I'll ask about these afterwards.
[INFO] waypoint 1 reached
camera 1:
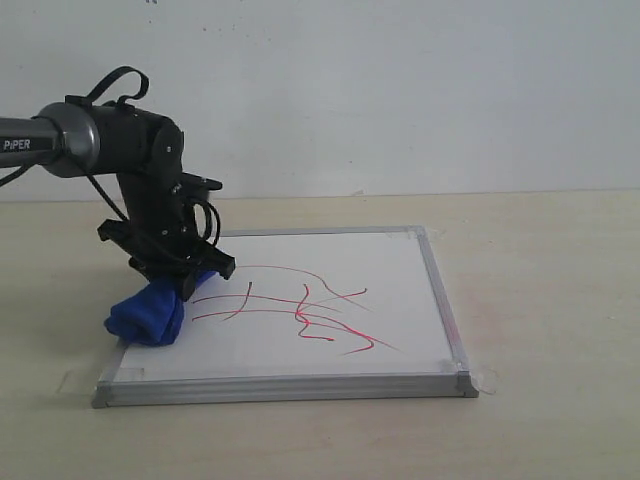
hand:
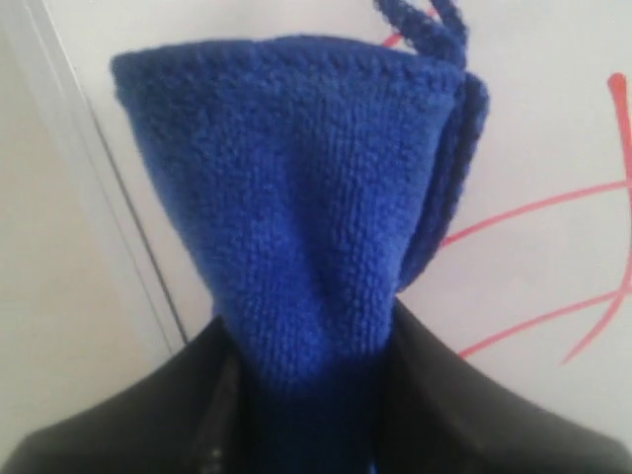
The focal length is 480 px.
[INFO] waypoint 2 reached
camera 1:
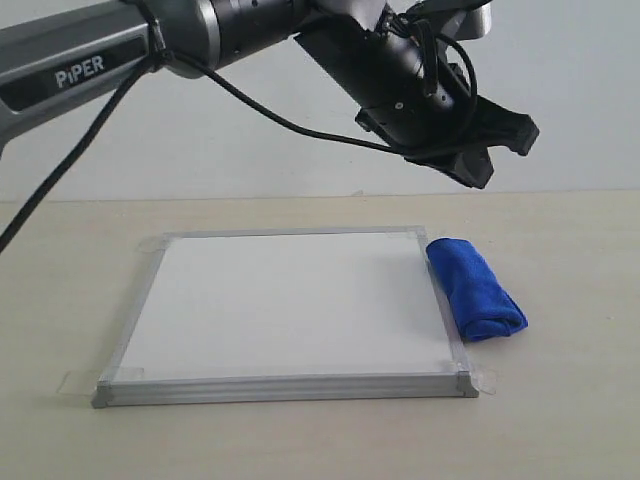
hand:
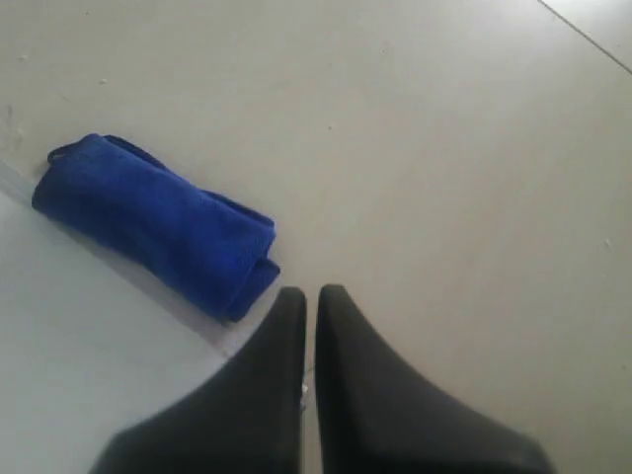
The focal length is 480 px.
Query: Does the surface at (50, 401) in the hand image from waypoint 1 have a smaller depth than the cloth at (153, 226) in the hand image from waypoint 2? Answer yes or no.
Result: Yes
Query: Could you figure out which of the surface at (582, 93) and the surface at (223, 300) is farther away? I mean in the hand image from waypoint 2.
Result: The surface at (582, 93)
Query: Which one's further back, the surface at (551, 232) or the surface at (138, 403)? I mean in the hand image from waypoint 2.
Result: The surface at (551, 232)
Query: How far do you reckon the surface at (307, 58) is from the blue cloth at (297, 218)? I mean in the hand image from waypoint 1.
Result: 2.6 cm
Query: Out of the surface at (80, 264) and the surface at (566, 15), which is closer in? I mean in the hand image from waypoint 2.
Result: The surface at (80, 264)
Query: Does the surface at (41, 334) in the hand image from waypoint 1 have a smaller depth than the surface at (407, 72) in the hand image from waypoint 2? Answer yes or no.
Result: Yes
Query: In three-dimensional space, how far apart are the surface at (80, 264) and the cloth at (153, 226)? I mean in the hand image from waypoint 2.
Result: 6.0 cm
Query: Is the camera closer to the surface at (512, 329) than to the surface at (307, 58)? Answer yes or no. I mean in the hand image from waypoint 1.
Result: No
